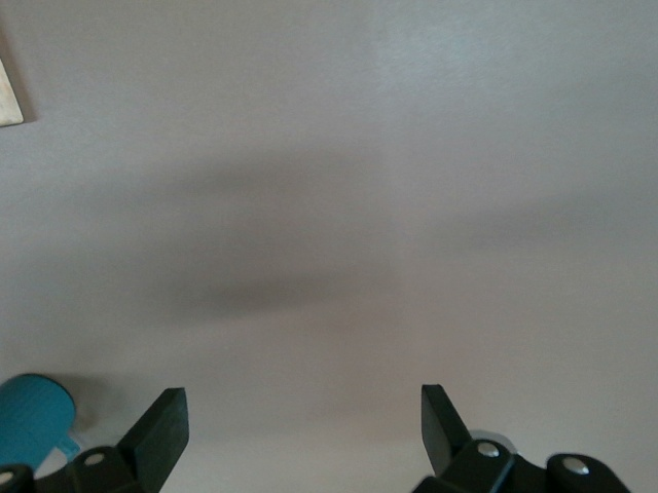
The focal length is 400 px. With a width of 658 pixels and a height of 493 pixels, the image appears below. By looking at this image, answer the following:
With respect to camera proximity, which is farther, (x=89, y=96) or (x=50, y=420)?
(x=50, y=420)

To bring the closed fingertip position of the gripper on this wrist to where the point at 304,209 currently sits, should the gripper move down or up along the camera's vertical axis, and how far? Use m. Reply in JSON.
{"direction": "up", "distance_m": 0.093}

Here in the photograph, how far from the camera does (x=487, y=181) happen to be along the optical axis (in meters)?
0.327

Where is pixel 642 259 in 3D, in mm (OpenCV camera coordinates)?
(276, 10, 350)

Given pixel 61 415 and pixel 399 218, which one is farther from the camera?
pixel 61 415

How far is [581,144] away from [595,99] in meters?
0.034

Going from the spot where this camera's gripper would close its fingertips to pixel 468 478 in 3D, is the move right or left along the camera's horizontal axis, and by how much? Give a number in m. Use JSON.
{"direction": "right", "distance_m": 0.043}

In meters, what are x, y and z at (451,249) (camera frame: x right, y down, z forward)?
(0.105, 0.001, 0.346)

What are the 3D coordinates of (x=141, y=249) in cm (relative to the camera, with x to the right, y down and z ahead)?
(-16.5, 0.1, 34.5)

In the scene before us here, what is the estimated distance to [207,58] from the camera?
296 millimetres

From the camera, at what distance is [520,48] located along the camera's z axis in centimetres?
29.4

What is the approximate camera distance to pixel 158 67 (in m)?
0.298

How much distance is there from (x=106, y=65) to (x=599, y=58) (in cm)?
37.2

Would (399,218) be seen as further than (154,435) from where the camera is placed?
Yes

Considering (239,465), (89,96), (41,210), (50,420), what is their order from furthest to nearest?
(239,465), (50,420), (41,210), (89,96)

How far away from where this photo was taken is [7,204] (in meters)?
0.332

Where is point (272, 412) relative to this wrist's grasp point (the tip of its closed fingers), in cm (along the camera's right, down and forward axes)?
(-4.9, 10.7, 23.9)

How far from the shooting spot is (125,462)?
0.359 ft

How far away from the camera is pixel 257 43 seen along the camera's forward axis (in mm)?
293

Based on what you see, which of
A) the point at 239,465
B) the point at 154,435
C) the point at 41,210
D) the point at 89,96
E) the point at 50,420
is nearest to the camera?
the point at 154,435

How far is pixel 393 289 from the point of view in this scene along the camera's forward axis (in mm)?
359

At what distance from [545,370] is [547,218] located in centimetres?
15.7

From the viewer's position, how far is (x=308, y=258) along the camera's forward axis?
1.143 feet

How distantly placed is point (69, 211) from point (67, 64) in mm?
116

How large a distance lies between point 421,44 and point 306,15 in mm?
86

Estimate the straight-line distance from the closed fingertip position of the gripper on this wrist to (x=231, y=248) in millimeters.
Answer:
205

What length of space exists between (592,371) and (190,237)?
403mm
